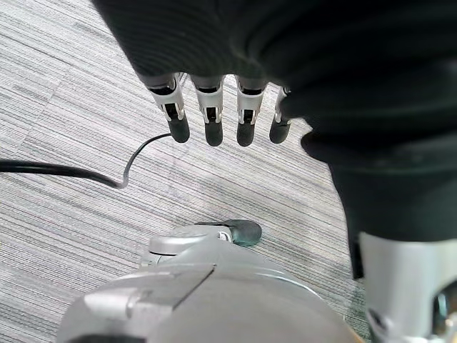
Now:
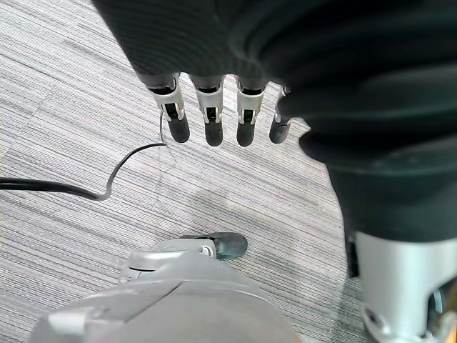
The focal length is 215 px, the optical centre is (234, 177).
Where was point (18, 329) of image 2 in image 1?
[43, 308]
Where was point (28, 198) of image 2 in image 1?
[47, 184]
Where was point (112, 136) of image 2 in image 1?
[126, 123]
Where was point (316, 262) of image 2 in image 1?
[331, 250]
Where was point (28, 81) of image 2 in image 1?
[41, 67]
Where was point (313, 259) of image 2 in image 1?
[328, 248]
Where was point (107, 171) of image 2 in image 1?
[123, 158]
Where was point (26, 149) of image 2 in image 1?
[43, 136]
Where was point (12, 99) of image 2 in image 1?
[27, 86]
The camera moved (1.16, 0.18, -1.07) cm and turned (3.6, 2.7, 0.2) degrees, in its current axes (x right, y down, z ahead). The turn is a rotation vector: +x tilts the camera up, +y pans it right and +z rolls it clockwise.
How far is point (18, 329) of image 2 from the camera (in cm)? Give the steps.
Same point in image 1: (43, 308)
Lens distortion: too large to triangulate
Depth by eye ≈ 42.8 cm
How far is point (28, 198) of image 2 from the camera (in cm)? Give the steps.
Same point in image 1: (47, 184)
Lens distortion: small
Without the rotation = (47, 184) rotated by (-3.6, -2.7, -0.2) degrees = (28, 199)
Disparity in y = 199 - 198 = 1 px, too small to triangulate
Depth by eye ≈ 48.0 cm
